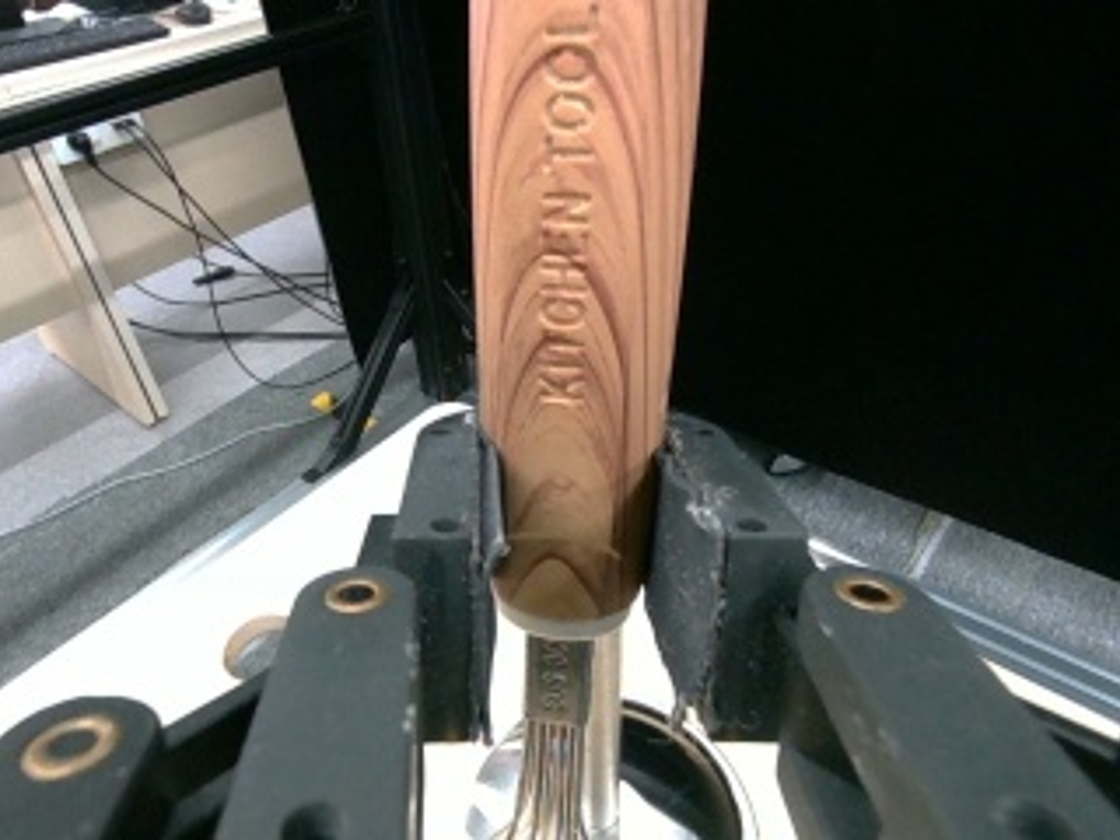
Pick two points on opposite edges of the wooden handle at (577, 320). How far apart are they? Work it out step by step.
Physical size ≈ 2.4 cm
Edges: (477, 320), (677, 320)
Size in pixels = 677 − 477 = 200 px
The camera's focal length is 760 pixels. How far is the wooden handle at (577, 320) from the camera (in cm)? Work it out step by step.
Distance = focal length × physical size / size in pixels = 760 × 2.4 / 200 = 9.1 cm
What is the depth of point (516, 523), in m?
0.097
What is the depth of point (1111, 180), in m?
0.800
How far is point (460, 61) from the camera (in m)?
1.210
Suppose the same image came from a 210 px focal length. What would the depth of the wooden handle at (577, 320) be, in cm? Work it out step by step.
Distance = focal length × physical size / size in pixels = 210 × 2.4 / 200 = 2.5 cm
